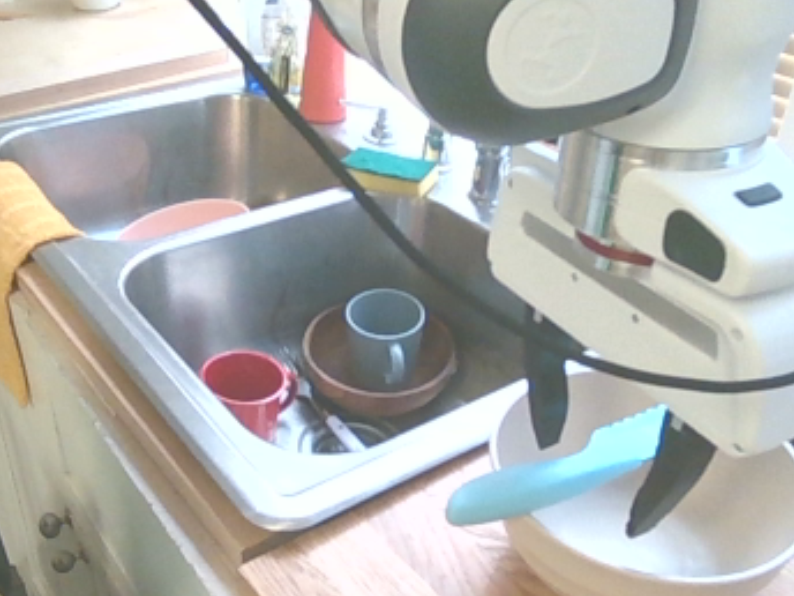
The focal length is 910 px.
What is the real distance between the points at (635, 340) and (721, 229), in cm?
8.9
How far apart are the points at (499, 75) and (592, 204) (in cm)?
10.5
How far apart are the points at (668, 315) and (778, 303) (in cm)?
5.6
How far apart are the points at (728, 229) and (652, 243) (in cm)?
3.4
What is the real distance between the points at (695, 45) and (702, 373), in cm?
13.9
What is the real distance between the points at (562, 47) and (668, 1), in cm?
4.0
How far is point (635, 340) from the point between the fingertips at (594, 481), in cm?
12.1
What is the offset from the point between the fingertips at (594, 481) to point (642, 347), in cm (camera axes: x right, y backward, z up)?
-0.7, 9.4, 7.6
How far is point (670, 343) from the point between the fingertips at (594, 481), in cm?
13.6
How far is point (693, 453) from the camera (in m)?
0.44
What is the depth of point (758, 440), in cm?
38.1
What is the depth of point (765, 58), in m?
0.35
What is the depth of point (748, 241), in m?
0.35
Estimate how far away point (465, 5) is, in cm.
30.6
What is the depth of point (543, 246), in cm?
48.0
